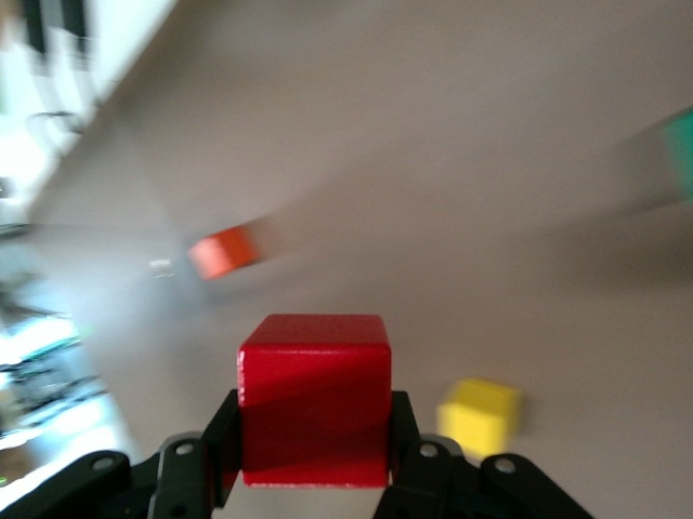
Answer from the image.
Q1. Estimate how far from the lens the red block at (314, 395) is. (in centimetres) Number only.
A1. 13.5

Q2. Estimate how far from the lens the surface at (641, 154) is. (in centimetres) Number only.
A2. 27.8

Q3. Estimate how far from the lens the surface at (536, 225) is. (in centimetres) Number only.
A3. 33.5

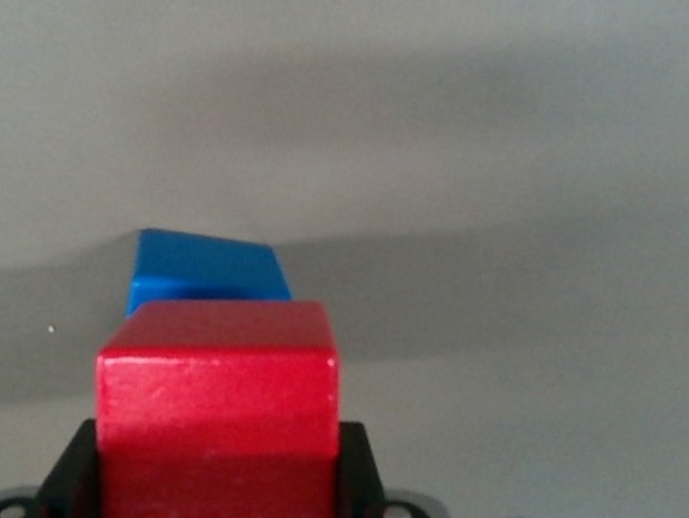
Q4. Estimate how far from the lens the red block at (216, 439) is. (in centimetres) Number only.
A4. 14.1

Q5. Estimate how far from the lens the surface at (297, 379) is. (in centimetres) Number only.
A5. 14.0

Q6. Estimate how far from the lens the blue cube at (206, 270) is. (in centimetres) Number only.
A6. 21.3

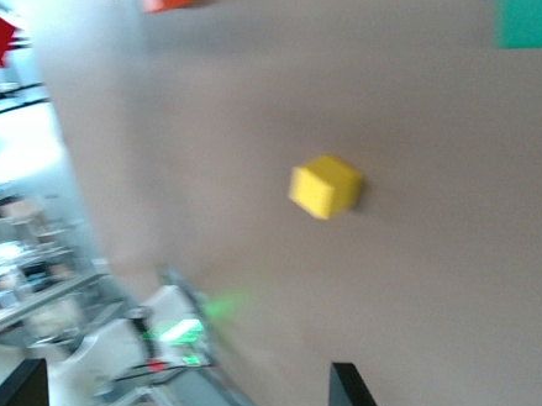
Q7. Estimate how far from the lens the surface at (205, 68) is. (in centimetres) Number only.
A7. 70.3

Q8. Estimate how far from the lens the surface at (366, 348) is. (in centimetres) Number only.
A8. 67.4

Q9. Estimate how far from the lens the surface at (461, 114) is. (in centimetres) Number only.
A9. 43.4

